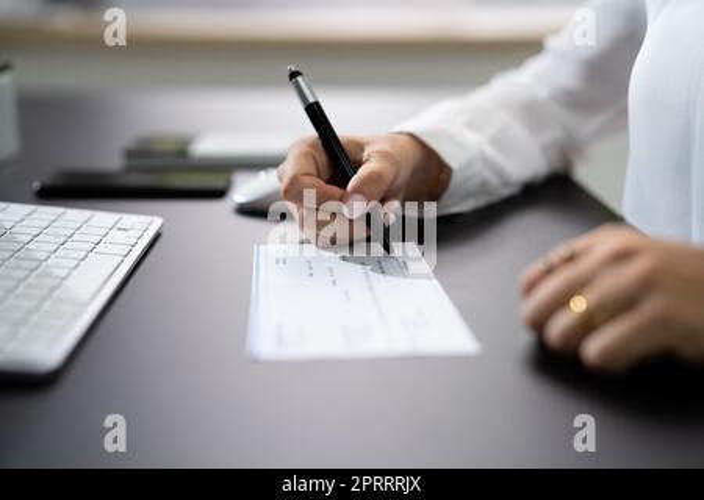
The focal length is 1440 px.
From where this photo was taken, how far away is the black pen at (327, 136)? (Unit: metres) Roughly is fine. 0.92 m
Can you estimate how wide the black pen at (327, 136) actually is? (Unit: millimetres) 10 mm
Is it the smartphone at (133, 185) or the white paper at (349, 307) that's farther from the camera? the smartphone
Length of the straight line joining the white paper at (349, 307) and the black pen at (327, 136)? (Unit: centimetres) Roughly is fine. 18 cm
